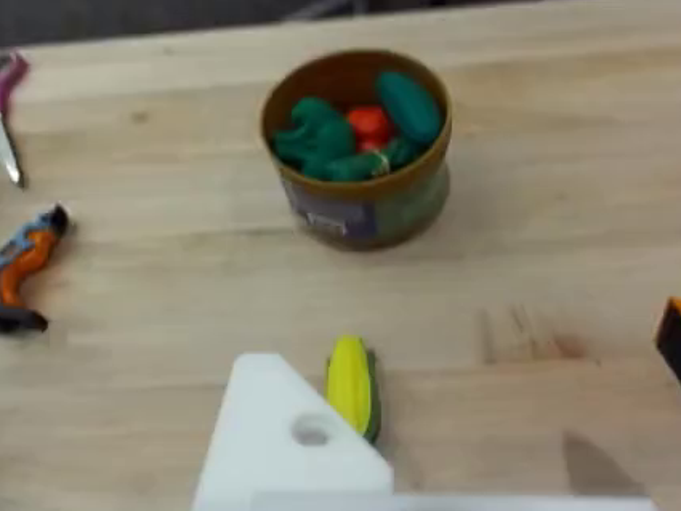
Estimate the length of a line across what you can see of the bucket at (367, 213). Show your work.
Real size ≈ 15.4 cm
Edges: (355, 50), (355, 247)
Size in pixels = 247 - 50 = 197 px
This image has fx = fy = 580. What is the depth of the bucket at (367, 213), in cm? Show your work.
Distance from the camera = focal length · real size / size in pixels = 580 · 15.4 / 197 = 45.3 cm
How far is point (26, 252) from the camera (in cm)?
48.2
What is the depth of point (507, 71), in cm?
57.0
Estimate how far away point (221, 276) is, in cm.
48.0
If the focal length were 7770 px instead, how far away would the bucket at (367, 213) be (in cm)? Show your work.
Distance from the camera = focal length · real size / size in pixels = 7770 · 15.4 / 197 = 607.4 cm
